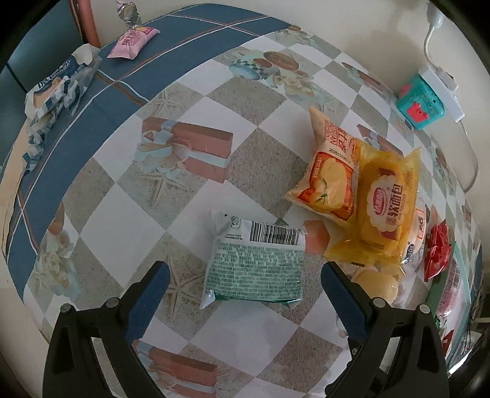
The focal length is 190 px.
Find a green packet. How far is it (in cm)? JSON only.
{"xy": [256, 263], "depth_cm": 11.3}
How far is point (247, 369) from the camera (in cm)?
11.7
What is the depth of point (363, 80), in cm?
22.6
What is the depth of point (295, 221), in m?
0.15
